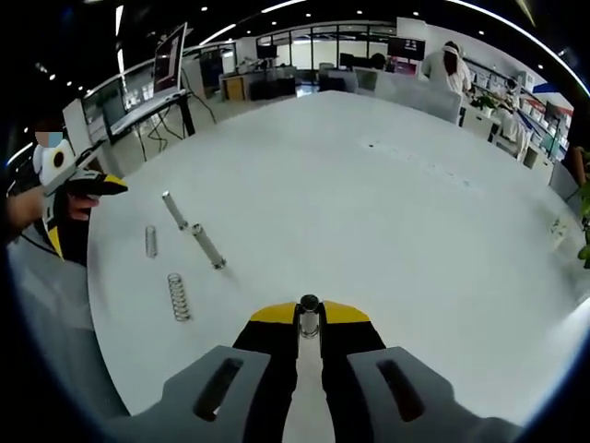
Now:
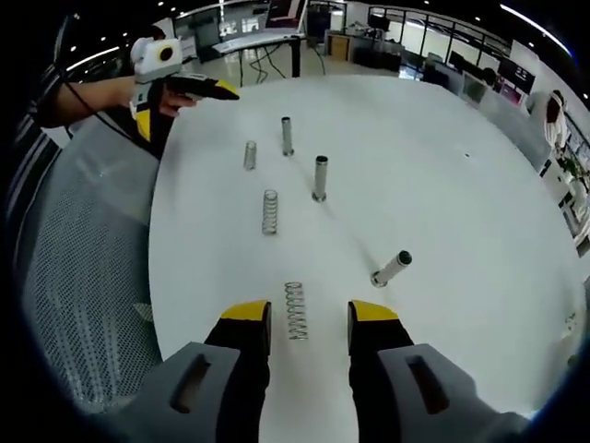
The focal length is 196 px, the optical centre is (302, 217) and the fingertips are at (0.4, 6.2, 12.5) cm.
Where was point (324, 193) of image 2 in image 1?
[221, 258]
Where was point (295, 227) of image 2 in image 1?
[204, 304]
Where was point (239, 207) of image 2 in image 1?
[153, 299]
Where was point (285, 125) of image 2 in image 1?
[168, 201]
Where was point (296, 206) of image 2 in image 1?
[200, 281]
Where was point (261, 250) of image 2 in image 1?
[181, 337]
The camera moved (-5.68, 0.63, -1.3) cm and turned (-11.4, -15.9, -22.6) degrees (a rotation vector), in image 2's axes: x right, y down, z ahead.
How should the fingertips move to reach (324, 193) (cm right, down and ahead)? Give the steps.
In image 1: (221, 258)
Lens distortion: too large to triangulate
Estimated depth ≈ 22.0 cm
Right of the camera = (x − centre x) × depth / focal length = (324 − 302) × 22.0 / 196 = 2.5 cm
Down from the camera = (y − centre y) × depth / focal length = (193 − 217) × 22.0 / 196 = -2.7 cm
Offset = (right, down, depth) − fingertips = (2.5, -2.7, 22.0) − (0.4, 6.2, 12.5) = (2.1, -8.9, 9.5) cm
Would closing now pinch that exact spot? no
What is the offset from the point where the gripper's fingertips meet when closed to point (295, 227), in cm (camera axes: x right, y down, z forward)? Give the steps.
In image 1: (204, 304)
Lens distortion: too large to triangulate
Estimated depth ≈ 20.2 cm
Right of the camera = (x − centre x) × depth / focal length = (295 − 302) × 20.2 / 196 = -0.7 cm
Down from the camera = (y − centre y) × depth / focal length = (227 − 217) × 20.2 / 196 = 1.0 cm
Offset = (right, down, depth) − fingertips = (-0.7, 1.0, 20.2) − (0.4, 6.2, 12.5) = (-1.1, -5.2, 7.7) cm
Would closing now pinch that exact spot? no
